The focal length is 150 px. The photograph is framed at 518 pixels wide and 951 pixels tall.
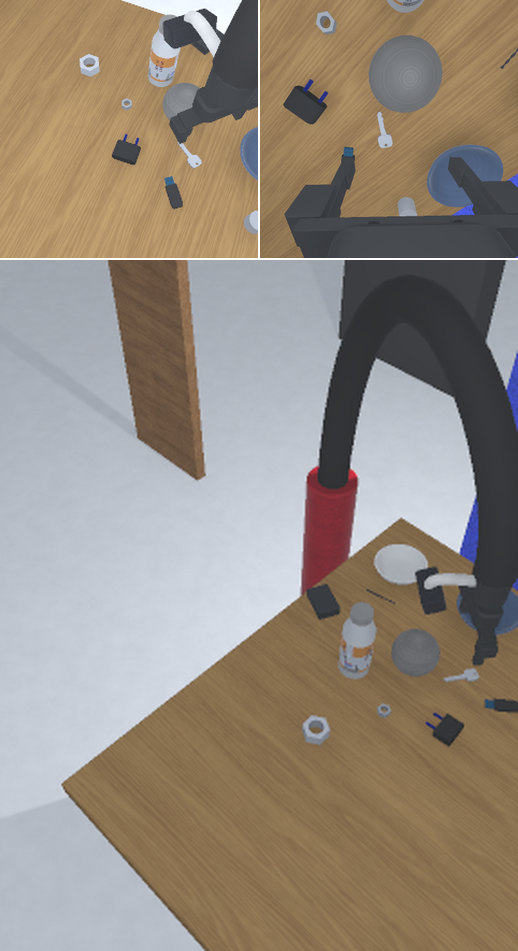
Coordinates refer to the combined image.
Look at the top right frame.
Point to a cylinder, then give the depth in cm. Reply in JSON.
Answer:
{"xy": [406, 207], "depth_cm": 21.6}

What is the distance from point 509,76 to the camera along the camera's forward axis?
17.3 cm

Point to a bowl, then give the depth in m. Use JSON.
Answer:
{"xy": [477, 162], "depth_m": 0.207}

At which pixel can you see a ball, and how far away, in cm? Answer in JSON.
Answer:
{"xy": [405, 74], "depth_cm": 10.6}

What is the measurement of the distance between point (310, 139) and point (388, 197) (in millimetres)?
146

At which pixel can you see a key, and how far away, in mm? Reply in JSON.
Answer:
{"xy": [384, 135], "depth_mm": 190}

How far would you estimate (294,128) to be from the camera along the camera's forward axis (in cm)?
18.6

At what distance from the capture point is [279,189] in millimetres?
220

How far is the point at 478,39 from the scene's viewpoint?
6.23 inches

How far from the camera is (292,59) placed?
0.158m

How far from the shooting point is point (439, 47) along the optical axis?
0.160m

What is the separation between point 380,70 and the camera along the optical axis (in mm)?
112

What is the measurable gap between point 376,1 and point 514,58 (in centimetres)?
16.3

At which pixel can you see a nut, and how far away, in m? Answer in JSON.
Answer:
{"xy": [322, 18], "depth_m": 0.144}

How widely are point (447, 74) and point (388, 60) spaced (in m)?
0.093

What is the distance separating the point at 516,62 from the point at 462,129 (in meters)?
0.095

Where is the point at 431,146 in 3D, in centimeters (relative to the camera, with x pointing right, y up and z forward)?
(5.9, -2.4, 20.3)

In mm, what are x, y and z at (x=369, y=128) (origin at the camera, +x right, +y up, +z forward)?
(-26, 0, 190)

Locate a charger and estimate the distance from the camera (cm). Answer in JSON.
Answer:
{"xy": [305, 103], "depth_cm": 15.9}

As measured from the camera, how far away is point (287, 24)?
0.483 ft
